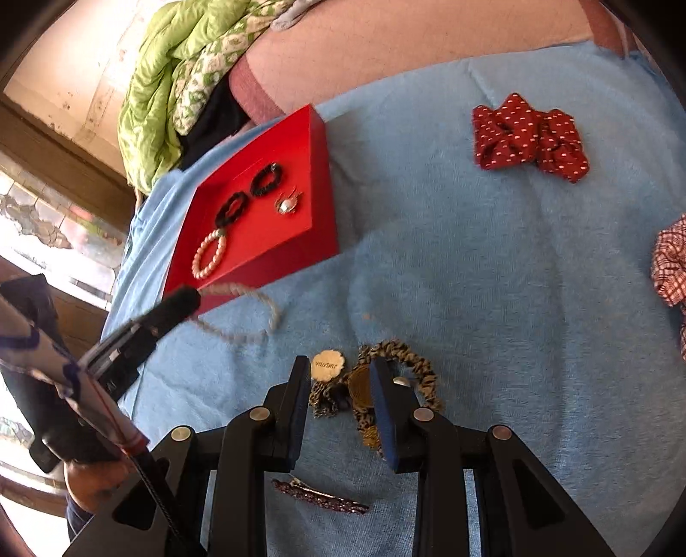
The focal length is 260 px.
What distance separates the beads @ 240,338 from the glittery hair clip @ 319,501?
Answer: about 150 millimeters
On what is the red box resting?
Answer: The red box is resting on a blue cloth.
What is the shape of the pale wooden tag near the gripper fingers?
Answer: The pale wooden tag is round with a scalloped edge.
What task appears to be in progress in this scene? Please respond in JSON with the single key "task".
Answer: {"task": "sorting hair accessories and jewellery"}
